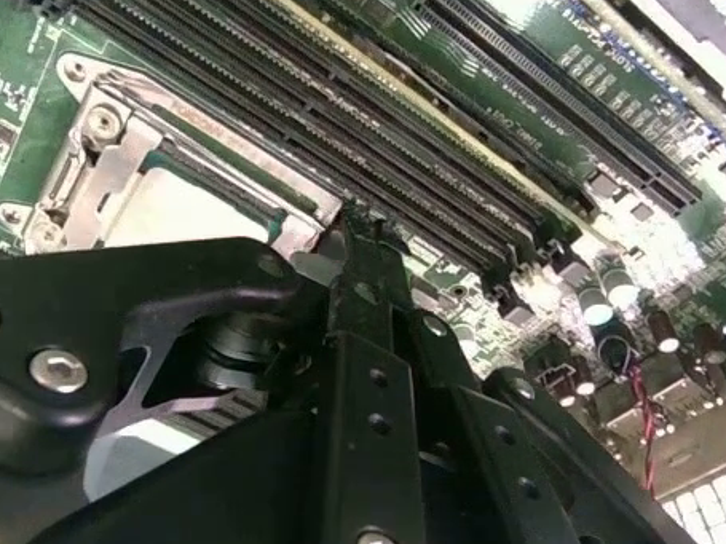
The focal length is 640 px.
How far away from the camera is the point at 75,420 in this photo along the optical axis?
0.213ft

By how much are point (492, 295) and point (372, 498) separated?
11.9 centimetres

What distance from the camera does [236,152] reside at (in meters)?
0.17

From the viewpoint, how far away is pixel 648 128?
0.539ft

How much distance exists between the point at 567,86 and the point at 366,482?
0.368 feet

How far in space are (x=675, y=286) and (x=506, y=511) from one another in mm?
143

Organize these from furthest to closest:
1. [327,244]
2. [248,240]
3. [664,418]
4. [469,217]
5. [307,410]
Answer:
1. [664,418]
2. [469,217]
3. [327,244]
4. [248,240]
5. [307,410]

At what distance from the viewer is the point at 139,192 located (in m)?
0.17

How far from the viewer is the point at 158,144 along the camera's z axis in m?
0.16

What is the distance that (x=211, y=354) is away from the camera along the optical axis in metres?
0.11

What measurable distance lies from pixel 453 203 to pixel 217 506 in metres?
0.12

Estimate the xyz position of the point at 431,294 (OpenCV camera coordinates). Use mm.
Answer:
(21, 7, 196)

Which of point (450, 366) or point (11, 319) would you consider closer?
point (11, 319)

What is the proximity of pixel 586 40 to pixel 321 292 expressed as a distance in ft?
0.29

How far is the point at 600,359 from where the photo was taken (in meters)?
0.21

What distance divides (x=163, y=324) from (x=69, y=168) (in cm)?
9.9

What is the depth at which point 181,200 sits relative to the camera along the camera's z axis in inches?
6.77

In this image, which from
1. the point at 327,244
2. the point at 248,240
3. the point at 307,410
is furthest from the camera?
the point at 327,244

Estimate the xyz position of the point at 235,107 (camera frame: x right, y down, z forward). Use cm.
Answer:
(-3.3, -4.2, 16.1)

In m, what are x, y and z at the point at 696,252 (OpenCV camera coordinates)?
(0.095, -0.005, 0.188)

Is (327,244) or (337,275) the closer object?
(337,275)

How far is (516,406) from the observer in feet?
0.37

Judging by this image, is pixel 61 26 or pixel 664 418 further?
pixel 664 418
